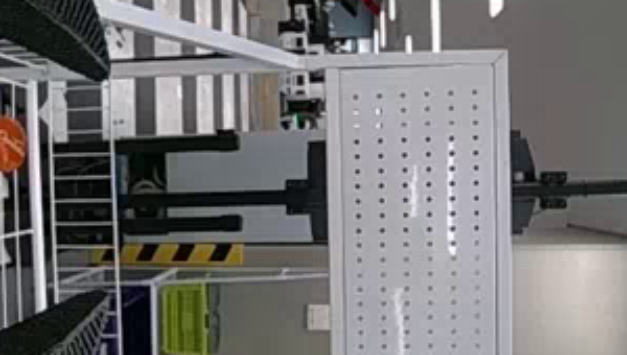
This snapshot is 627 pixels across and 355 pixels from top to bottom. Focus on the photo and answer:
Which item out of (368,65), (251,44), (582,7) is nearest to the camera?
(251,44)

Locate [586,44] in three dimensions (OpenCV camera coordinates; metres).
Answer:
(1.617, -0.790, 2.784)

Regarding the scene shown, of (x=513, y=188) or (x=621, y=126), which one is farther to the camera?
(x=621, y=126)

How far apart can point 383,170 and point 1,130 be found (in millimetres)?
356

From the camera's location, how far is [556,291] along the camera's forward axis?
2.070 metres

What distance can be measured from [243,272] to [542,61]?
2.545m

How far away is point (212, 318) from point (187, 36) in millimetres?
1744

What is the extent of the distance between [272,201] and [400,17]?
599.7 cm

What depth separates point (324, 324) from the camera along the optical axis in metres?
2.124

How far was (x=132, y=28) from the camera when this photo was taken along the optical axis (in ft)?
1.102

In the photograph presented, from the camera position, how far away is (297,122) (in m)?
6.579

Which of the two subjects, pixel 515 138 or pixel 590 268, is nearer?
pixel 515 138

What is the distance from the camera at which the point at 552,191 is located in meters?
1.348

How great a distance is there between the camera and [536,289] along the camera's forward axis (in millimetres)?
2074

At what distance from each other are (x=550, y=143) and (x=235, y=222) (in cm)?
238.4

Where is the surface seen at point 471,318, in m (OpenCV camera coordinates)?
(0.171, 0.154, 0.499)

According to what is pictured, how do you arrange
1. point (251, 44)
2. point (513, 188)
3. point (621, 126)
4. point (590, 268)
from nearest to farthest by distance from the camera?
point (251, 44) < point (513, 188) < point (590, 268) < point (621, 126)

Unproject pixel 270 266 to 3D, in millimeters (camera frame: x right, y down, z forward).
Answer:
(-207, 424, 2146)

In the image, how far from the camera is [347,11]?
6.427 m

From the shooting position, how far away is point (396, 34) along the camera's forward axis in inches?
263.62

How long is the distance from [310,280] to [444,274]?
5.539ft

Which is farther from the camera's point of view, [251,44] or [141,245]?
[141,245]

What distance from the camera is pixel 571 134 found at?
286.5 centimetres
